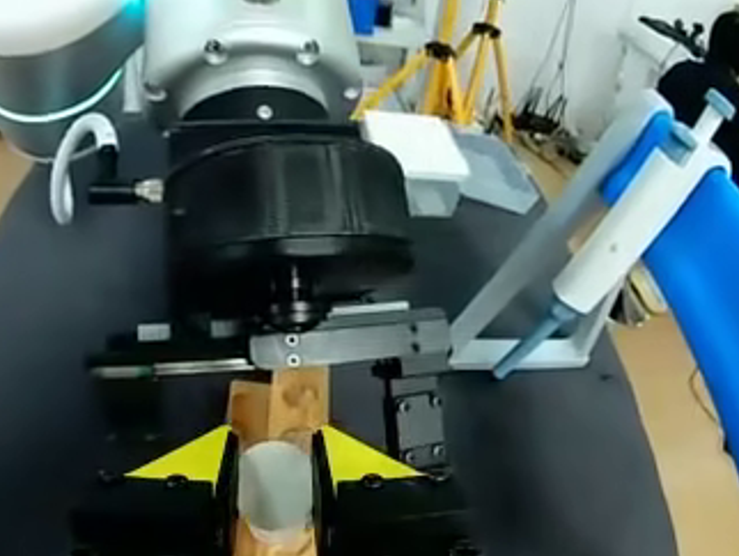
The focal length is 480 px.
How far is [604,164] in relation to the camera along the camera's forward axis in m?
0.27

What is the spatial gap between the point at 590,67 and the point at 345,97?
277.5 centimetres

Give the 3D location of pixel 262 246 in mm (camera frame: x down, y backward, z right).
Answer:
(-7, -100, -22)

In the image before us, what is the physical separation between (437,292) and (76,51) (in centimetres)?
38.4

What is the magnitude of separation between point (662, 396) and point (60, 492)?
1730 millimetres

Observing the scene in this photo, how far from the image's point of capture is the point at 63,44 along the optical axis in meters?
0.17

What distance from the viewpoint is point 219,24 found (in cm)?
15.0

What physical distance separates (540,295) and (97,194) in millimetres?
454

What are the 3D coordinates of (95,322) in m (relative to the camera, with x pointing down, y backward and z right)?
(0.042, -0.380, -0.241)

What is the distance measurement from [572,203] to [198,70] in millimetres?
242

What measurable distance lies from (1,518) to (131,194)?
0.922ft

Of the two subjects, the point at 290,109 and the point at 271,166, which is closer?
the point at 271,166

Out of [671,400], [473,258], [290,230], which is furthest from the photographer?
[671,400]

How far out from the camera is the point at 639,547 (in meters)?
0.32

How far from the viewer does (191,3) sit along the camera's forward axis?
0.503ft

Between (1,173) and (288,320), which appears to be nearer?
(288,320)

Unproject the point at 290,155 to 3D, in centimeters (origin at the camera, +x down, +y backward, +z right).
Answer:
(-2.7, -10.3, -1.7)

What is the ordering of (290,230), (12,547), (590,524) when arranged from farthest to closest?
(590,524) > (12,547) > (290,230)

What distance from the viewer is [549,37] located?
2.22 meters

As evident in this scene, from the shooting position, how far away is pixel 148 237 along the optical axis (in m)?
0.46

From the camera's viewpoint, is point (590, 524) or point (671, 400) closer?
point (590, 524)

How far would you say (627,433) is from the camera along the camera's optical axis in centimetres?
40.3

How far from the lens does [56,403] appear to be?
12.60 inches
